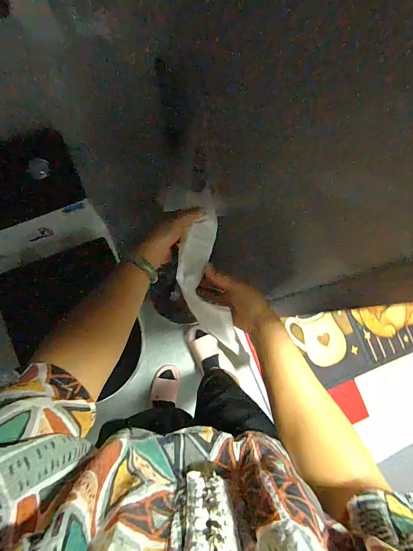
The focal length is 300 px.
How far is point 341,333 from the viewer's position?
4.774 feet

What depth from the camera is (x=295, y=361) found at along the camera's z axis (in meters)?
0.417

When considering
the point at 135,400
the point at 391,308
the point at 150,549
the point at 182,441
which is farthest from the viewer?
the point at 391,308

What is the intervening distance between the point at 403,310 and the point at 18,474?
5.780 ft

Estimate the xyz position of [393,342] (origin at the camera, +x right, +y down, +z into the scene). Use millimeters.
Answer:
(943, 336, 1519)

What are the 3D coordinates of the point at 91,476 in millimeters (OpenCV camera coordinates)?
(-86, 150, 226)

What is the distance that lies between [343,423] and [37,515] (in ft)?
1.124

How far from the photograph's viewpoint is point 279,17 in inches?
21.65

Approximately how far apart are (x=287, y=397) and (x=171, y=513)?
8.30 inches

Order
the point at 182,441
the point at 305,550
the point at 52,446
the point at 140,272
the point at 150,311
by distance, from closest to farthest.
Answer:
1. the point at 305,550
2. the point at 52,446
3. the point at 182,441
4. the point at 140,272
5. the point at 150,311

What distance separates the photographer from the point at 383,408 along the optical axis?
1419 mm

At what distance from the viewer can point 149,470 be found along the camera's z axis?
0.295 m

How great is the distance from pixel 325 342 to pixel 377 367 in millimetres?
329

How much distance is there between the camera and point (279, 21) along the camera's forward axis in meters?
0.555

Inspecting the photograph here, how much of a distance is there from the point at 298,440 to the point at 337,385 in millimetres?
1233

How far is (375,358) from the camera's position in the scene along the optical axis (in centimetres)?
148.5

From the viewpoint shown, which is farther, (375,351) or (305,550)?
(375,351)

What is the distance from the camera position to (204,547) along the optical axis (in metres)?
0.202

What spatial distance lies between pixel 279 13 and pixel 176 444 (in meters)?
0.719

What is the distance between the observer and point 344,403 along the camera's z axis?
1442 millimetres

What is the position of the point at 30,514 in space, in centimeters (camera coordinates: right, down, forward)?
(-11.9, 16.1, 20.3)

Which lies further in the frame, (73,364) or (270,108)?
(270,108)

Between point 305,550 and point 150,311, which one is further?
point 150,311
